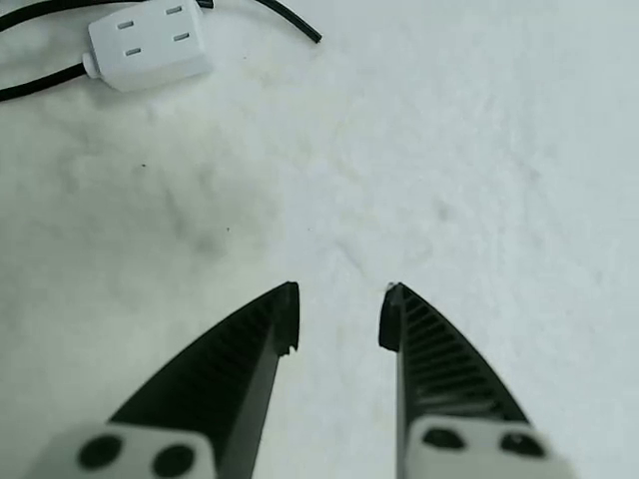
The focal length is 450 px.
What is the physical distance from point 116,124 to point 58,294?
8.4cm

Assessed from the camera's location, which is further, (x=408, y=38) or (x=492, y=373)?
(x=408, y=38)

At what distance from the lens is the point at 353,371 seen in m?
0.210

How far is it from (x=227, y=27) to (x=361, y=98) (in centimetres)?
7.4

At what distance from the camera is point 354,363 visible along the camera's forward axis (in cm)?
21.0

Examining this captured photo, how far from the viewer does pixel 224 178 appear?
0.702 ft

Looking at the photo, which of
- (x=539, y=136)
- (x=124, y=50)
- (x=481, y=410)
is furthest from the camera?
(x=539, y=136)

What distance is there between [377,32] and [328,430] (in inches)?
7.54

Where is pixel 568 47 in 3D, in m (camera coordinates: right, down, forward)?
(0.119, -0.095, 0.224)

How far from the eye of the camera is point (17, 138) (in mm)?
212

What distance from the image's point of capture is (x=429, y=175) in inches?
8.55

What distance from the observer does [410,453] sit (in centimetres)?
7.4

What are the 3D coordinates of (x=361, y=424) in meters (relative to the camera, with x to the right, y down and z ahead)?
(0.016, 0.085, 0.208)

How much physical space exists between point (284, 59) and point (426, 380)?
0.176m

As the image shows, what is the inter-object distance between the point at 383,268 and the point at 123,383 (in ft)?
0.429

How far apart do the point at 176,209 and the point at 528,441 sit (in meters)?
0.179

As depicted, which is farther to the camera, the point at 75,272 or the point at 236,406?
the point at 75,272

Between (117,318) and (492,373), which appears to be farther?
(117,318)

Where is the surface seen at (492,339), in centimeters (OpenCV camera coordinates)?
(7.8, 4.7, 21.3)

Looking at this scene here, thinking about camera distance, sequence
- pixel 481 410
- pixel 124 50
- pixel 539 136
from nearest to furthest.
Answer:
pixel 481 410 → pixel 124 50 → pixel 539 136

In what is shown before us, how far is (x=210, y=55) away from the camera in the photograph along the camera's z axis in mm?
217

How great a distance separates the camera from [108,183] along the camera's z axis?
0.212 metres

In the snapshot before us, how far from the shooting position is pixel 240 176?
0.703 ft
